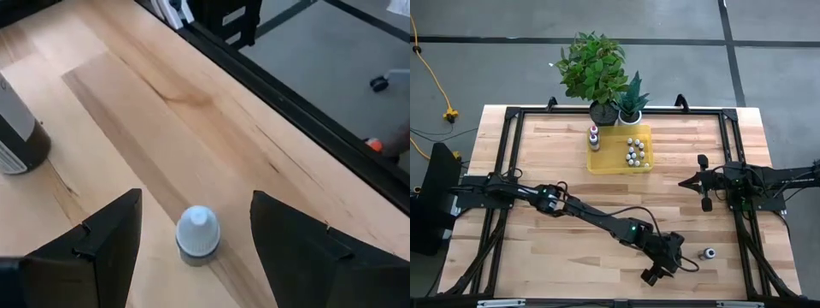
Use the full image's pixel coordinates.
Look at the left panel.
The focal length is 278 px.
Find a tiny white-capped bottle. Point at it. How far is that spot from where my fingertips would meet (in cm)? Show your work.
Where the fingertips would meet: at (202, 205), depth ~ 11.0 cm
Tiny white-capped bottle: at (197, 233), depth ~ 10.5 cm
Forward = object depth - fingertip depth = 10.5 - 11.0 = -0.5 cm
Right of the fingertips ~ -0.2 cm
Down from the fingertips ~ 1.0 cm
Straight-line distance = sqrt(forward**2 + right**2 + down**2) = sqrt((-0.5)**2 + (-0.2)**2 + 1.0**2) = 1.1 cm
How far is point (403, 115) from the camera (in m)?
1.124
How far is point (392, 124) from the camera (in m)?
1.106
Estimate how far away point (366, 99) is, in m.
1.180
